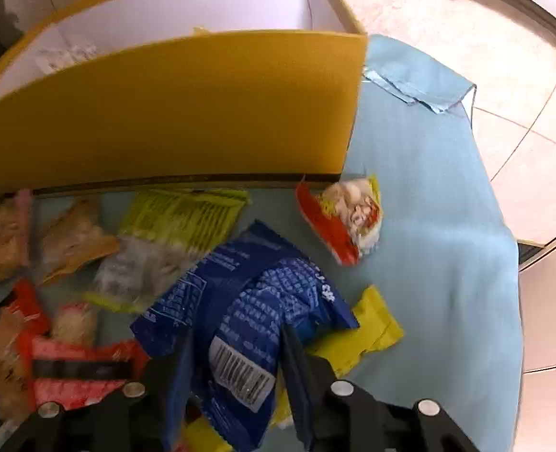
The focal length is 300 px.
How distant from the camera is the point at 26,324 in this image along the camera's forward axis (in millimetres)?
131

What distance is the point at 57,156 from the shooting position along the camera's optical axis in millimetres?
144

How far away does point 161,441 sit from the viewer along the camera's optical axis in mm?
53

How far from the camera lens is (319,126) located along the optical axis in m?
0.148

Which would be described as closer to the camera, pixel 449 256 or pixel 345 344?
pixel 345 344

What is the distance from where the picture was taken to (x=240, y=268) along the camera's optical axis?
0.116 metres

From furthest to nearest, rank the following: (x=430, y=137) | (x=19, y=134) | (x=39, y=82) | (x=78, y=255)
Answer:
(x=430, y=137)
(x=78, y=255)
(x=19, y=134)
(x=39, y=82)

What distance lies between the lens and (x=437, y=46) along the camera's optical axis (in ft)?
1.068

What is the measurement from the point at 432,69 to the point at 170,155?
303 mm

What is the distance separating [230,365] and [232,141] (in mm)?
115

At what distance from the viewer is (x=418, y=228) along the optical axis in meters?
0.188

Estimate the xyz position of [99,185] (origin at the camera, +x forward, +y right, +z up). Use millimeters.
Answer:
(185, -128, 33)

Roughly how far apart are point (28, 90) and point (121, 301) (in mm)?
133

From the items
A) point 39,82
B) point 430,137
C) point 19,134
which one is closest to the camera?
point 39,82

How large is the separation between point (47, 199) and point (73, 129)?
103mm

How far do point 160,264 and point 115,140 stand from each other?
0.258 feet

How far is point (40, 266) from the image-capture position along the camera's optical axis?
0.161 m

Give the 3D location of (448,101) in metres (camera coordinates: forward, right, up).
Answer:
(0.257, 0.184, 0.136)

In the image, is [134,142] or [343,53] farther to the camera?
[134,142]

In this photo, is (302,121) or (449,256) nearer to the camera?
(302,121)

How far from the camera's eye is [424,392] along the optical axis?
0.137 meters

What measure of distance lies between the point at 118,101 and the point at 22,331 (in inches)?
6.04

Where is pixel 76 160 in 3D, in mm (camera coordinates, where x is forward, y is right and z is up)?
(152, -125, 46)
